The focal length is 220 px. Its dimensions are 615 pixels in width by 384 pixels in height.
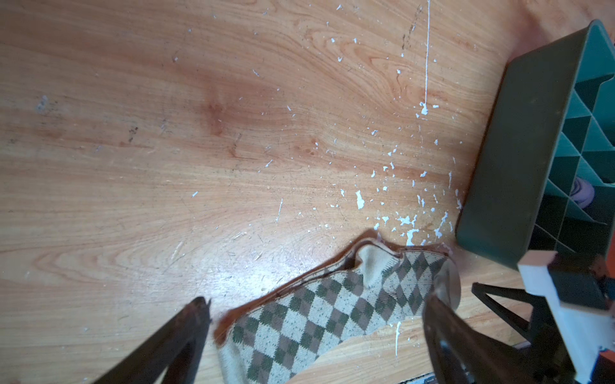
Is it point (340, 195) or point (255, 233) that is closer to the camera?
point (255, 233)

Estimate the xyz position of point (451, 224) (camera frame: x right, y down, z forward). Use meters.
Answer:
(0.202, 0.054, 0.311)

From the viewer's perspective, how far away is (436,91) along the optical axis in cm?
27.9

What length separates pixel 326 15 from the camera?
0.699ft

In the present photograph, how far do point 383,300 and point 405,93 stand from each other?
0.232 metres

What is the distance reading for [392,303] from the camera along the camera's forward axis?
0.837 ft

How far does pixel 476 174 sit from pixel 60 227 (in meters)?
0.447

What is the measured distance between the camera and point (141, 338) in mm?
173

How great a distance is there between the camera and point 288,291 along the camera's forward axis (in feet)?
0.720

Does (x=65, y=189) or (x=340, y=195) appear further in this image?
(x=340, y=195)

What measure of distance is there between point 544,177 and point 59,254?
456 millimetres

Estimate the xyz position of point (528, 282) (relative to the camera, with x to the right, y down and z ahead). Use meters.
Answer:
(0.194, 0.082, 0.192)

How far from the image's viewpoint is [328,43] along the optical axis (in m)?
0.216

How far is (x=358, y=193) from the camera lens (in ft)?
0.802

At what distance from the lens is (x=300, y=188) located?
21.6 cm

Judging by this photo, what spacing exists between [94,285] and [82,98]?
0.126m

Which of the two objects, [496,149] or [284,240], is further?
[496,149]
